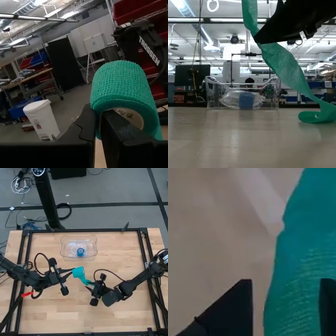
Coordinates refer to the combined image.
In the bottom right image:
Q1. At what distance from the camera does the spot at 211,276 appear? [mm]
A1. 297

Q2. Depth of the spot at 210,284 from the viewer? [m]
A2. 0.290

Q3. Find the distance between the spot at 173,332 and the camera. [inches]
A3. 9.8

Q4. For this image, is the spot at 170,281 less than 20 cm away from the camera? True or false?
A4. False.

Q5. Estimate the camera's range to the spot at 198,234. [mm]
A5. 333

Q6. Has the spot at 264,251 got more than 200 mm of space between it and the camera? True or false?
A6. True.

